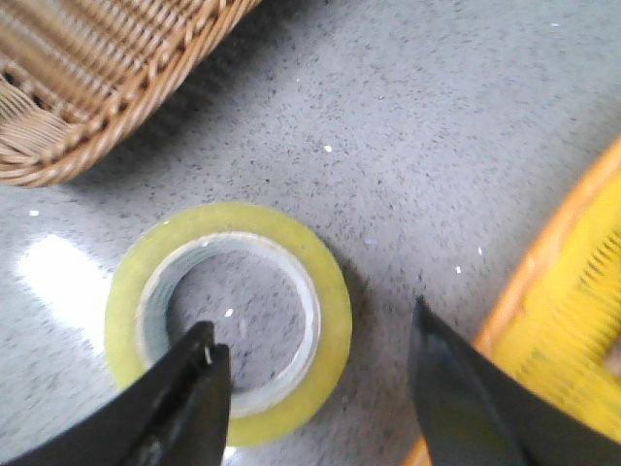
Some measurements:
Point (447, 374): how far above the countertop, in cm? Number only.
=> 17.5
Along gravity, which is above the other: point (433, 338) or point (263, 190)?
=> point (433, 338)
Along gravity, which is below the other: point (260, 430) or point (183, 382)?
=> point (260, 430)
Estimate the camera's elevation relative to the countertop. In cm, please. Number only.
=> 26.8
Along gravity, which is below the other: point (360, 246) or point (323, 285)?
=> point (360, 246)
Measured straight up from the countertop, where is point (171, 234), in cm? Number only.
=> 4.7
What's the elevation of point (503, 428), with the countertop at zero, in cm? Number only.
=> 19.8
